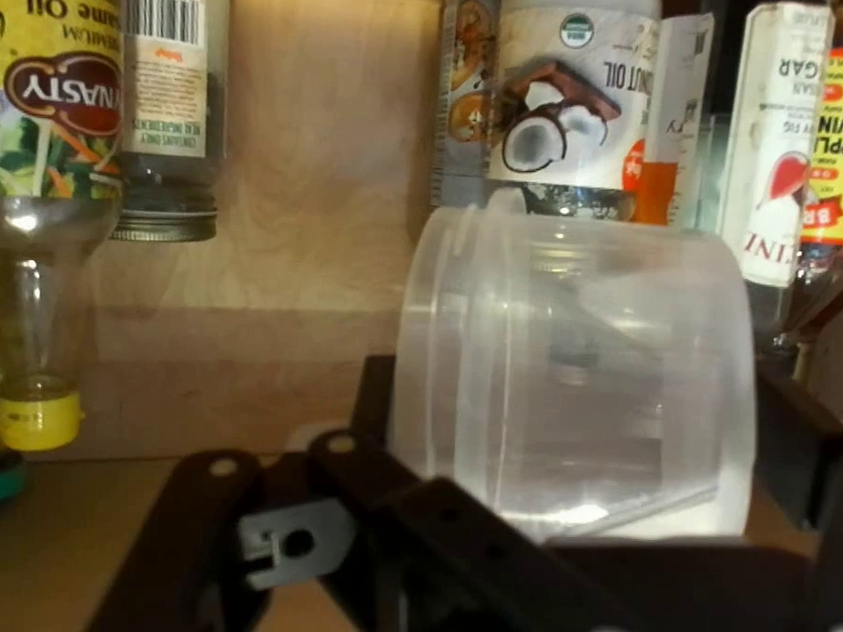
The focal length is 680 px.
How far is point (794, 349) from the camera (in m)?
0.376
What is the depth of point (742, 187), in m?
0.273
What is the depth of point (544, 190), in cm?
31.3
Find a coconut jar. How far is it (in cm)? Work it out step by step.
Pixel: (580, 10)
Edge pixels: (497, 83), (650, 95)
Span in the image = √((650 - 497)² + (95 - 83)²) = 153 px
Real span ≈ 7.0 cm
Depth = focal length × real span / span in the image = 680 × 7.0 / 153 = 31.1 cm
